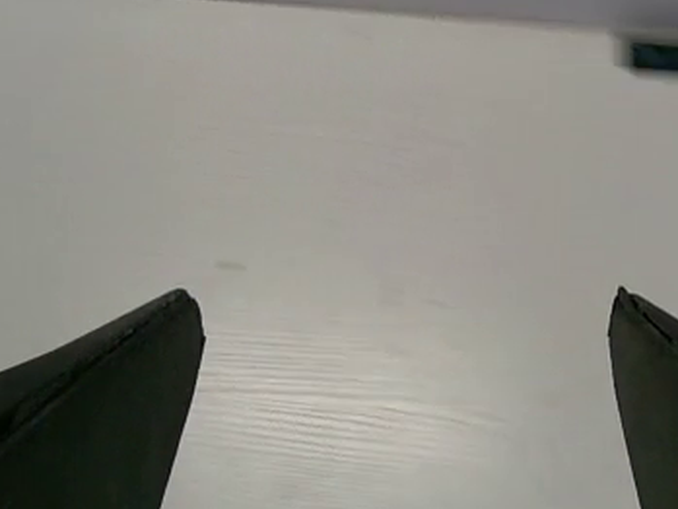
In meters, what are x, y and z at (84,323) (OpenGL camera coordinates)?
(-0.171, -0.046, -0.544)

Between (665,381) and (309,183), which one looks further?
(309,183)

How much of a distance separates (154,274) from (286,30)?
0.725 feet

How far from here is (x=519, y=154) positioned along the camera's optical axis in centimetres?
55.8

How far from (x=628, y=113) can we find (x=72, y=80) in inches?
16.98

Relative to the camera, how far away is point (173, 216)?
0.565m

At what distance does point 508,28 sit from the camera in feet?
1.956

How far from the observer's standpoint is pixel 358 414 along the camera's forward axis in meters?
0.504

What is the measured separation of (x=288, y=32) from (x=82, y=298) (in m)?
0.256

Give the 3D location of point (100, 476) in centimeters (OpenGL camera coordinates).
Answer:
(-3.3, -3.1, -11.3)

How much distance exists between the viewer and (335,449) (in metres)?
0.499

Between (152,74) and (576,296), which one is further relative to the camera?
(152,74)

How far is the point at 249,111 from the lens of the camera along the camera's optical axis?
0.590m

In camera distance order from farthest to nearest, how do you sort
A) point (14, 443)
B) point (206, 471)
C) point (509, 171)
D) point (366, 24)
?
point (366, 24) → point (509, 171) → point (206, 471) → point (14, 443)

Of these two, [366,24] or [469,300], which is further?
[366,24]

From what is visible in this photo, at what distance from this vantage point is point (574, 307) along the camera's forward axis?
0.514 metres

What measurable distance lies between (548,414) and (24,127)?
1.441 feet

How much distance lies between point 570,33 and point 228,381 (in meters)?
0.374

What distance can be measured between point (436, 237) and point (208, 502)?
0.229 meters

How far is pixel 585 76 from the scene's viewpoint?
57.6 cm

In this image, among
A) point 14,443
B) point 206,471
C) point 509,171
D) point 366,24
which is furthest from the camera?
point 366,24

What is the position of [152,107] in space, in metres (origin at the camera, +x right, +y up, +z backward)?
(-0.141, 0.112, -0.598)

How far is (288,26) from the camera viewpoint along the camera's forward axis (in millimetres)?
614
